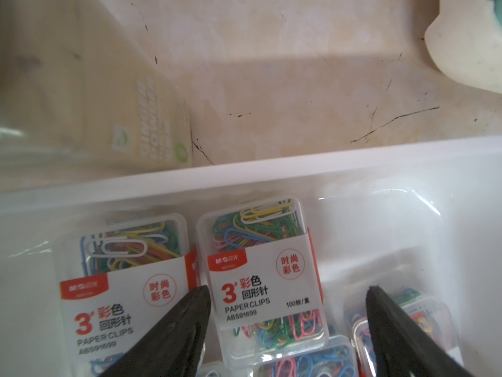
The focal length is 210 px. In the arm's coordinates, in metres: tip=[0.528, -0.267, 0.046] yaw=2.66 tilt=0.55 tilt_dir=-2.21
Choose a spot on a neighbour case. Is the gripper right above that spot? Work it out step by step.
Neighbour case: pixel (123, 293)
Going straight down, the gripper lands at: (282, 301)
Gap right in the image ≈ -0.066 m
Gap up in the image ≈ 0.007 m
Image right, in the arm's axes = (cos(yaw), sin(yaw)) = (cos(2.66), sin(2.66)) = (-0.886, 0.463)
Image up, in the arm's axes = (-sin(yaw), cos(yaw)) = (-0.463, -0.886)
Move = gap right × image right + gap up × image up = -0.066 × (-0.886, 0.463) + 0.007 × (-0.463, -0.886) = (0.055, -0.037) m
Target = tip + move = (0.528, -0.267) + (0.055, -0.037) = (0.583, -0.304) m
Length of the move = √(0.055² + (-0.037)²) = 0.066 m
Lined up (within 0.02 m)? 0.066 ≥ 0.02, so no
